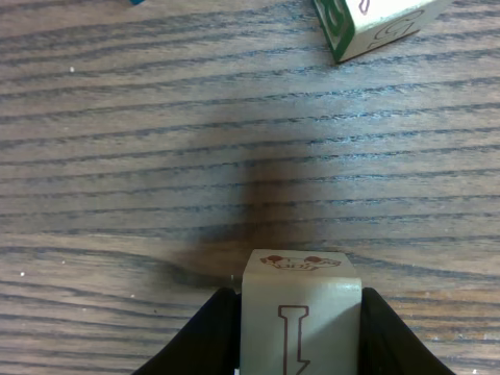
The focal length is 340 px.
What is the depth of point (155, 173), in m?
0.112
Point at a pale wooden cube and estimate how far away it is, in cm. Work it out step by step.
Pixel: (302, 284)
Endpoints: (242, 311), (360, 315)
Apparent span = sqrt((360 - 242)**2 + (315 - 311)**2) = 118 px
Actual span ~ 2.9 cm
Depth = focal length * actual span / apparent span = 340 * 2.9 / 118 = 8.4 cm
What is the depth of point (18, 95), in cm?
11.0
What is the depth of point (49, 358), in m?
0.116
